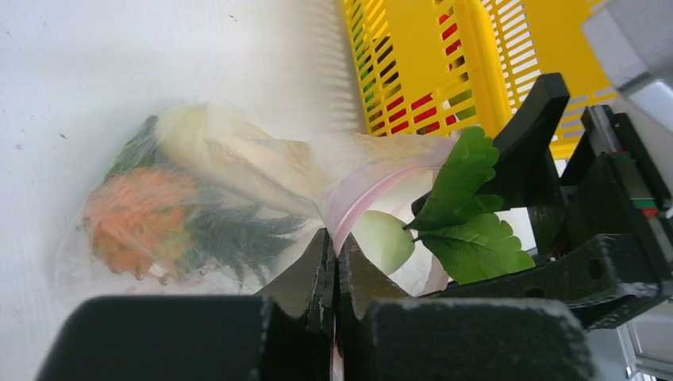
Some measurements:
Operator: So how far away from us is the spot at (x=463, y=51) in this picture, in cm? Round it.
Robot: 28 centimetres or so.
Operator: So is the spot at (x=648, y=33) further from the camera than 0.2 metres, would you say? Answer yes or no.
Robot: No.
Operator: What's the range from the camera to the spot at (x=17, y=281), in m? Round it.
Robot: Its depth is about 0.32 metres.
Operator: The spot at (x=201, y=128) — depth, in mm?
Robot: The camera is 391 millimetres from the spot at (x=201, y=128).
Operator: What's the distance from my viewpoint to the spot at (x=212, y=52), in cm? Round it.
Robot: The camera is 42 centimetres from the spot at (x=212, y=52).
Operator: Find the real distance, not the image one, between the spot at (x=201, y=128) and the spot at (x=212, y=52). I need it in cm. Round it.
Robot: I'd say 10 centimetres.
